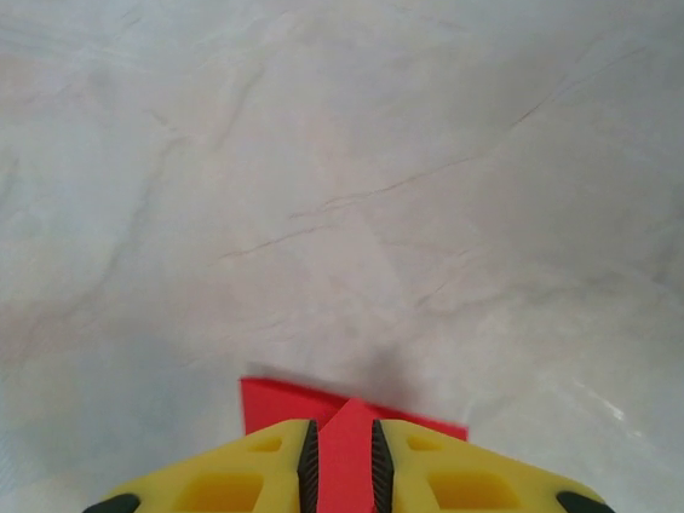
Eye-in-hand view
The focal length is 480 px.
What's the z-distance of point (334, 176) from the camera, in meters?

approximately 0.159 meters

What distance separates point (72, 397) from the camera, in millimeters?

approximately 312 millimeters

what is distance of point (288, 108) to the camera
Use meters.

approximately 0.170 meters

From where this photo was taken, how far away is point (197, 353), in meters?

approximately 0.217 meters

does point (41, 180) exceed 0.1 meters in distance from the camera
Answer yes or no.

yes

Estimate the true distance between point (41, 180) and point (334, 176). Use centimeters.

approximately 25.3 centimeters

